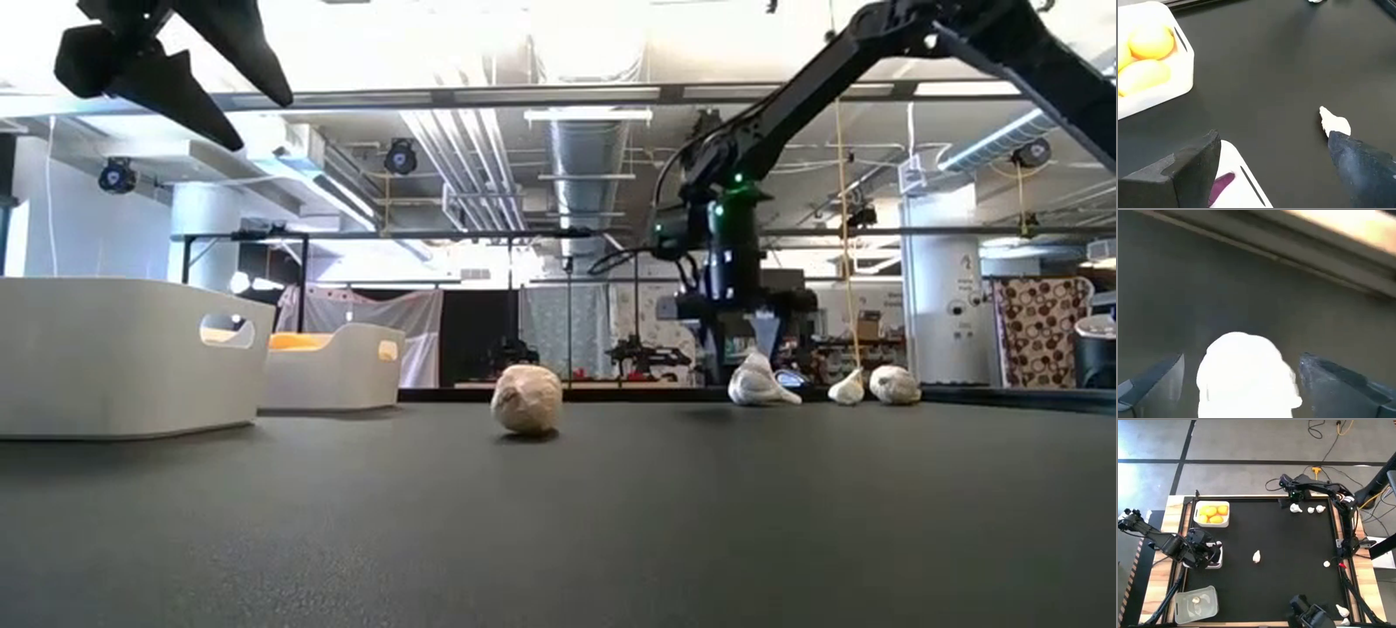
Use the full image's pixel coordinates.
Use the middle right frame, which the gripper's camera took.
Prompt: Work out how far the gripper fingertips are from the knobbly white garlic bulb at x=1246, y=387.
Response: approx. 0.012 m

